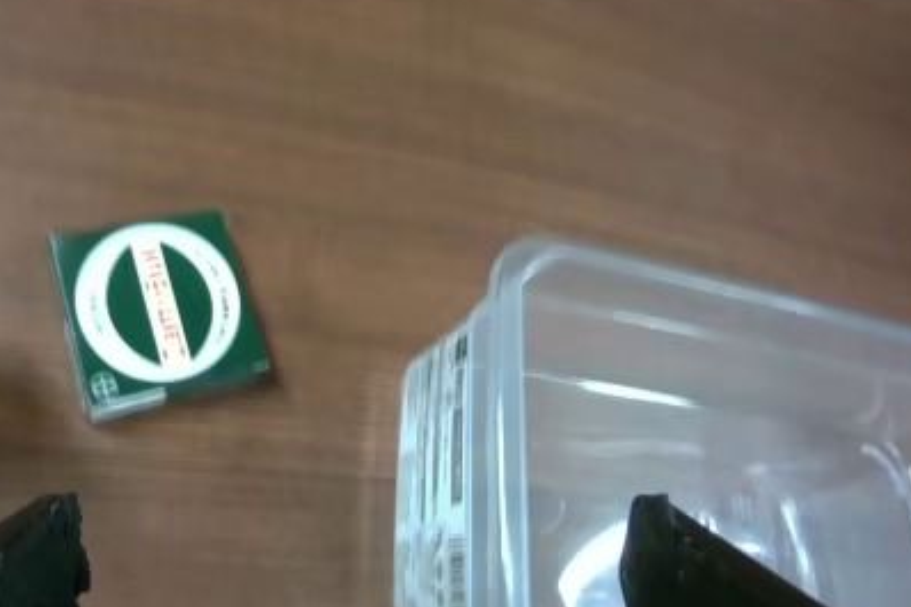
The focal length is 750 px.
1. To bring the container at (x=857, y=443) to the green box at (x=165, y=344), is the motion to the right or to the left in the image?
left
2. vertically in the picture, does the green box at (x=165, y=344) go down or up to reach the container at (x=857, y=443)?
down
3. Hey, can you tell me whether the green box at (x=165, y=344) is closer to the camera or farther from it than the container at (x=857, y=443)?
closer
